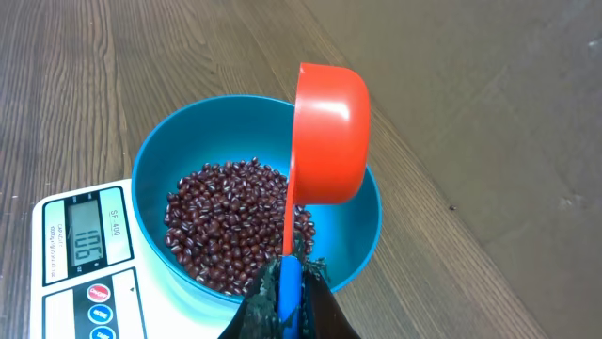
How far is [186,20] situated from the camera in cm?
48.7

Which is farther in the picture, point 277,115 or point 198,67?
point 198,67

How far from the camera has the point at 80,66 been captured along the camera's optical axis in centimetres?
35.6

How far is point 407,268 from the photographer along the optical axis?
32.4cm

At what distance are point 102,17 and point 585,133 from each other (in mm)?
588

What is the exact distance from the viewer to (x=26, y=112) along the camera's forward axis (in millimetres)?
298

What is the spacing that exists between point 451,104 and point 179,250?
14.27 inches

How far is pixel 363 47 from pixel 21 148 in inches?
19.07

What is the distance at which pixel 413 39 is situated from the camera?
0.43m

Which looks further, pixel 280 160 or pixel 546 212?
pixel 546 212

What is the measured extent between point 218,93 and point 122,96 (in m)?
0.11

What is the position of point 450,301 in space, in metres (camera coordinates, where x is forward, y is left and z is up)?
(0.314, -0.157, -0.139)

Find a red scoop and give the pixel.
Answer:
(329, 133)

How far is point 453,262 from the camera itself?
1.146 ft

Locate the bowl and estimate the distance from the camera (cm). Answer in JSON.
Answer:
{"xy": [151, 179], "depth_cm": 20.4}

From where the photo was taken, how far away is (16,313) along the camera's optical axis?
20.4cm

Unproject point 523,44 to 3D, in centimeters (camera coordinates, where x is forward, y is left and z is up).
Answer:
(31.5, -23.4, 12.8)

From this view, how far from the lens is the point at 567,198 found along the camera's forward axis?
0.975 feet

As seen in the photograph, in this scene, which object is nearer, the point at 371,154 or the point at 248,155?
the point at 248,155
